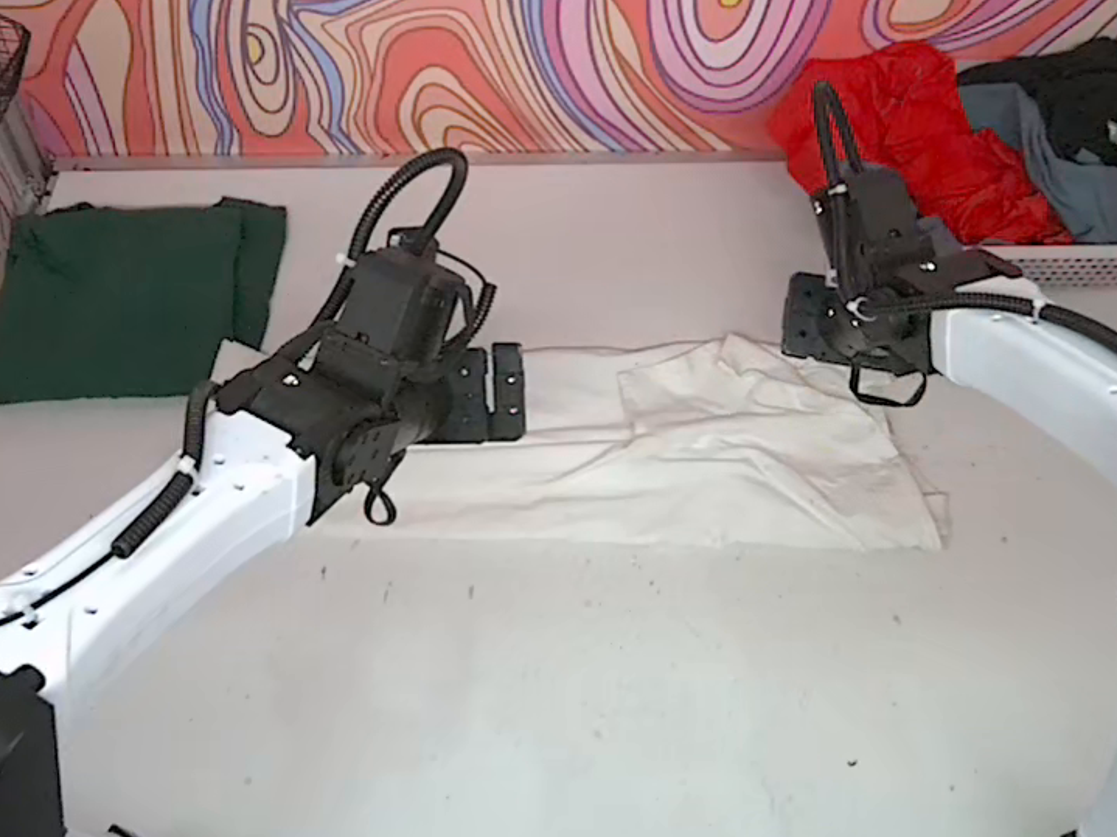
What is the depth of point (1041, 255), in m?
1.06
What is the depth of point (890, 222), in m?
0.78
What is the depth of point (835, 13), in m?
1.16
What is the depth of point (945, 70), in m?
1.18
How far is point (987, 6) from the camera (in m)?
1.16
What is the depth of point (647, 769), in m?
0.84
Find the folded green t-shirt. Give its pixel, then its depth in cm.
(75, 314), 108.7 cm
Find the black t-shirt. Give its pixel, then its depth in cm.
(1110, 104), 113.5 cm
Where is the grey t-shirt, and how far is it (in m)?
(1092, 199), 1.076 m
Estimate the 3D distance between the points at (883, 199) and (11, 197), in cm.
94.7
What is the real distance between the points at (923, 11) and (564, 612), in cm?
69.8
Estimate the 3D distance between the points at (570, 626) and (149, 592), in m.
0.50
